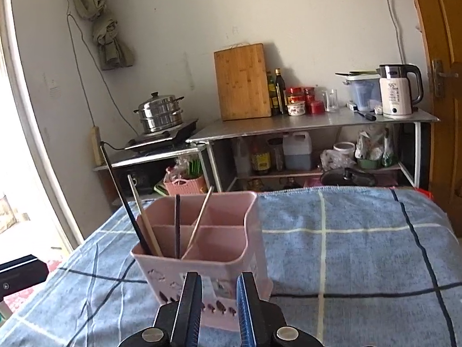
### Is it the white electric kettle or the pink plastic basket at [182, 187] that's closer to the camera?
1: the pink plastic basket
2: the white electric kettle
2

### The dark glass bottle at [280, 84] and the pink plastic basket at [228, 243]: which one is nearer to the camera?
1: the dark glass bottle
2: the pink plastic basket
2

